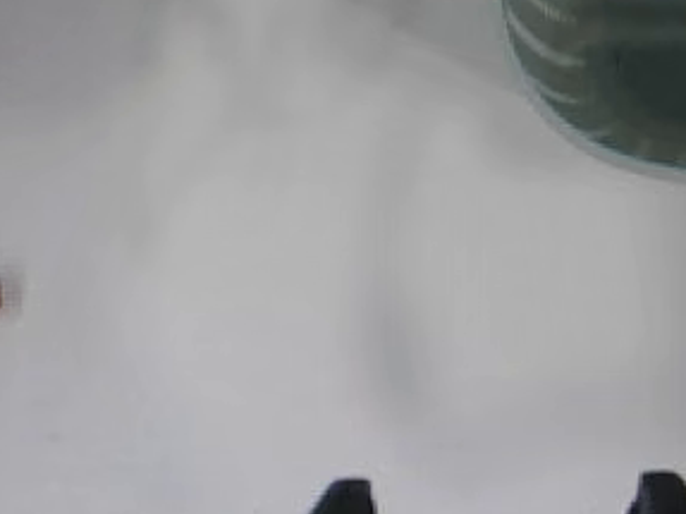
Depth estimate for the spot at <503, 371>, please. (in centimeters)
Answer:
roughly 29.5cm
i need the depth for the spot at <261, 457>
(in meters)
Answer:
roughly 0.309m
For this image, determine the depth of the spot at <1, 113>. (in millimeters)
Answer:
roughly 329mm
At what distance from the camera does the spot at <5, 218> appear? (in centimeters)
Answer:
roughly 32.8cm
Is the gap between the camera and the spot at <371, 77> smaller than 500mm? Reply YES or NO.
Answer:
YES
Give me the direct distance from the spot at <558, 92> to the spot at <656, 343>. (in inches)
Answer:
roughly 3.4in
